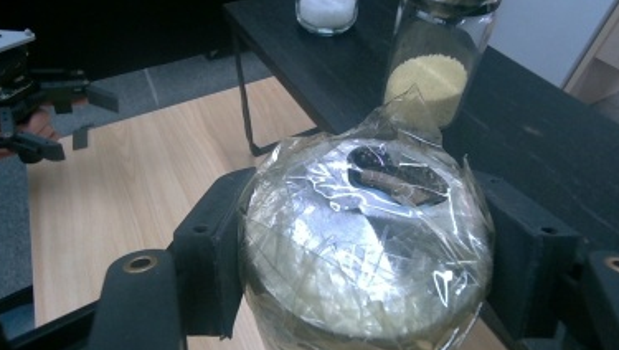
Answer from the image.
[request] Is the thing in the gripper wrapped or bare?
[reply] It is wrapped in crinkled clear plastic.
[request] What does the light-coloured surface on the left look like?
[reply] It looks like a pale wood-grain tabletop.
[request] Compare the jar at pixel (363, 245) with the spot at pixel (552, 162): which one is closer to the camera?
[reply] the jar
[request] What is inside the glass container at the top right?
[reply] A pale yellow, grainy substance is inside it.
